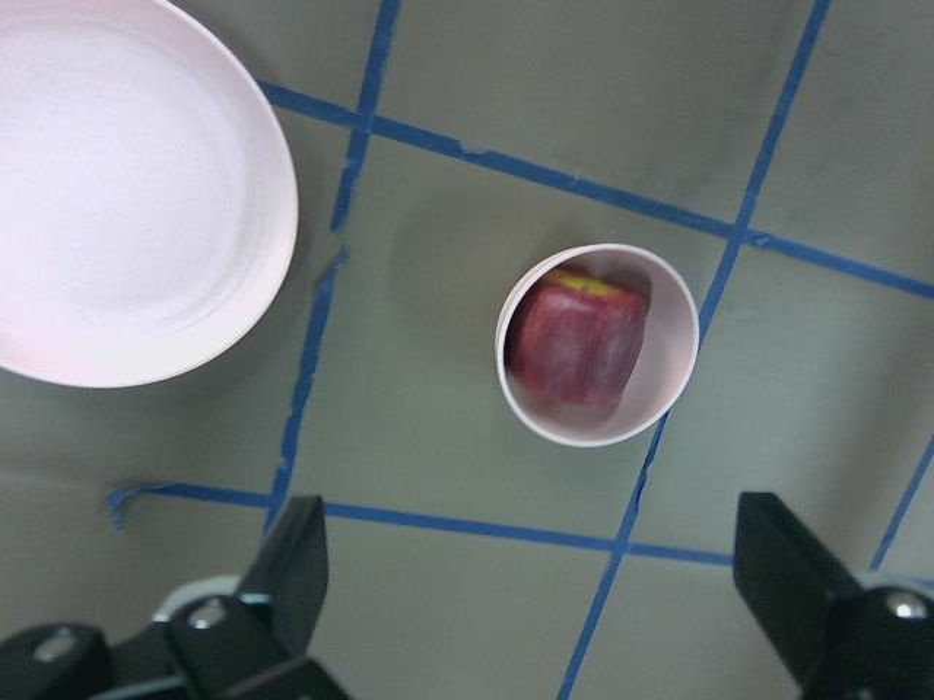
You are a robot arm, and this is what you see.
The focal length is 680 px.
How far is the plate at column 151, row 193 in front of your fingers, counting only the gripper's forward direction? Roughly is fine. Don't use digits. Two hundred six millimetres
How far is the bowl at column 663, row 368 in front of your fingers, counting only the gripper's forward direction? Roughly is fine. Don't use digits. Two hundred fifty-four millimetres
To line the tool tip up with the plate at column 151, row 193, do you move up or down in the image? Up
